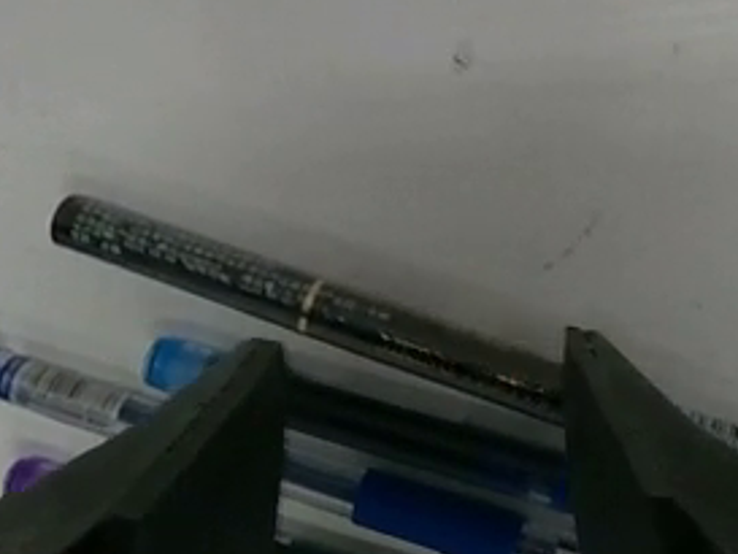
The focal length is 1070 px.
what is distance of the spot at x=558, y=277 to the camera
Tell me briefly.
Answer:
Somewhere near 0.172 m.
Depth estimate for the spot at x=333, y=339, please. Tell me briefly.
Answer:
Around 0.183 m.
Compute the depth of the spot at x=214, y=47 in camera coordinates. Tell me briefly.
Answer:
I'd estimate 0.177 m.
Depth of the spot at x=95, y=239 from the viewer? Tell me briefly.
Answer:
0.190 m.
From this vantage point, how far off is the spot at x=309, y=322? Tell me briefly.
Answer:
Maybe 0.183 m.
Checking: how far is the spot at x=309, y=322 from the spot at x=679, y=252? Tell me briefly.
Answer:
About 0.062 m apart.
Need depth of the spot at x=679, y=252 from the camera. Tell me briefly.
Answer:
Close to 0.165 m.
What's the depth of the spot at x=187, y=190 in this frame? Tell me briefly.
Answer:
Looks like 0.188 m.
